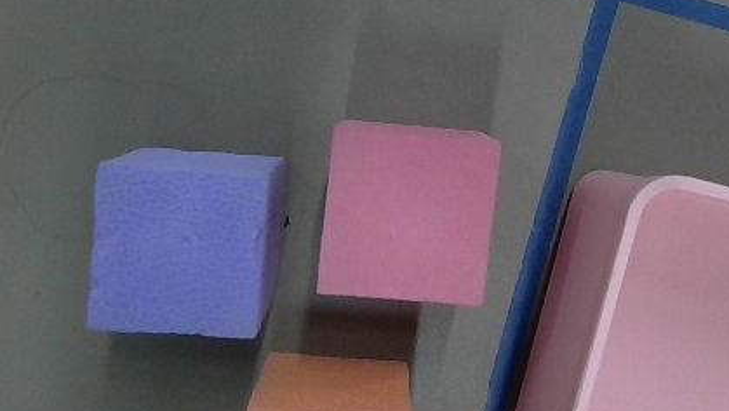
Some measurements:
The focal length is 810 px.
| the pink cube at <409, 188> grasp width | 2.3 in |
